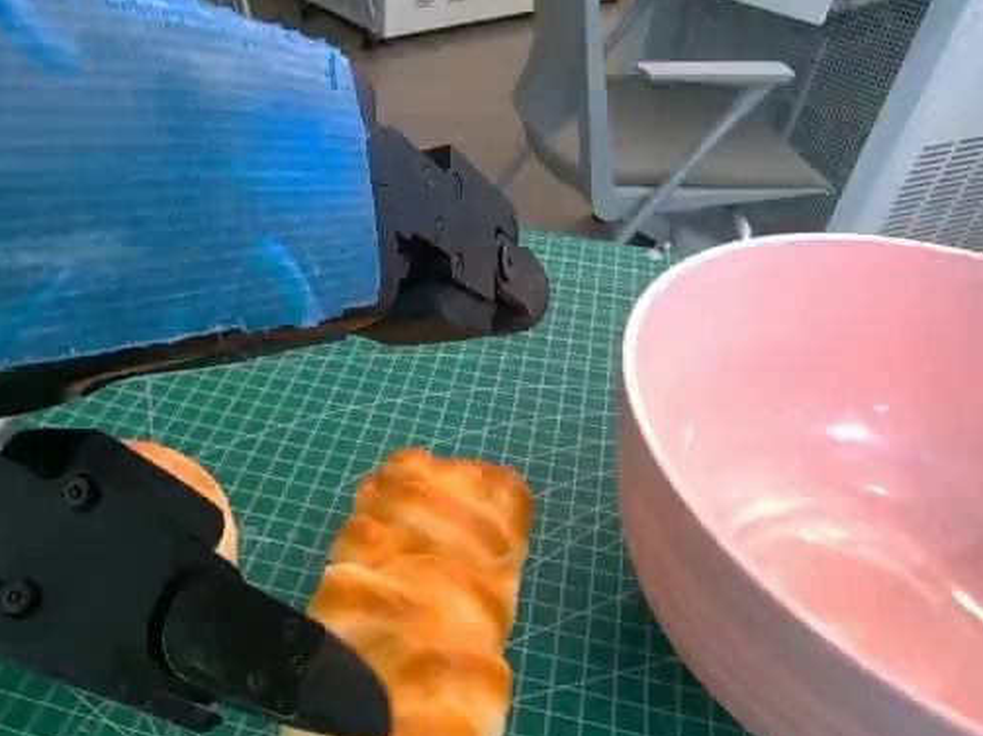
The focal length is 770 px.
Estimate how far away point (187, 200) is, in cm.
6.6
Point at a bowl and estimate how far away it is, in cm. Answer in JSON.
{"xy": [829, 533], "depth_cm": 27.8}
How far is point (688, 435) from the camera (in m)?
0.263
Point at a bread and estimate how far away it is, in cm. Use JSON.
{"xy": [418, 621], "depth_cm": 20.2}
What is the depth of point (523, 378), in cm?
35.3
